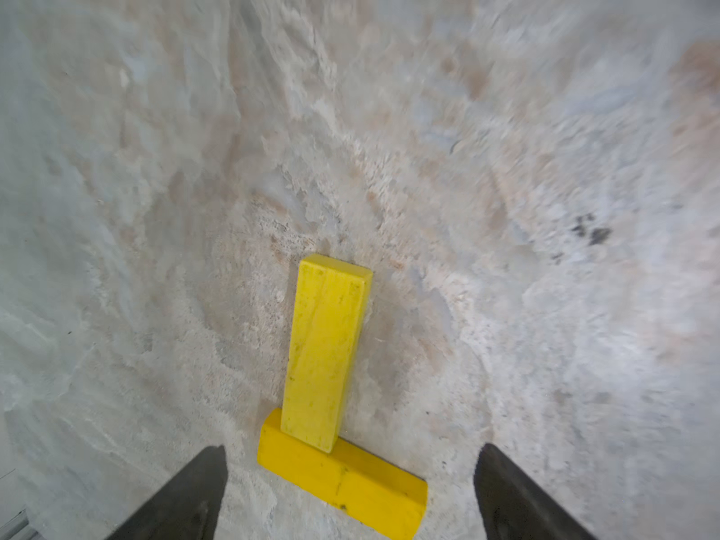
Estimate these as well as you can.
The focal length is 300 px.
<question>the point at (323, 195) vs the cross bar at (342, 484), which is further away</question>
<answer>cross bar at (342, 484)</answer>
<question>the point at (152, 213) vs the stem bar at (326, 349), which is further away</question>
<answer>point at (152, 213)</answer>
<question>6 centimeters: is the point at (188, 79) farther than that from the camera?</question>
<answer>yep</answer>
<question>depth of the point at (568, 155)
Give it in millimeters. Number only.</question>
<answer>96</answer>
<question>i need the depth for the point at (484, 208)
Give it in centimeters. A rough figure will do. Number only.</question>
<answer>11</answer>
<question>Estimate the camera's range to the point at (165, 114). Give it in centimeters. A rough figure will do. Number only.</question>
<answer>13</answer>
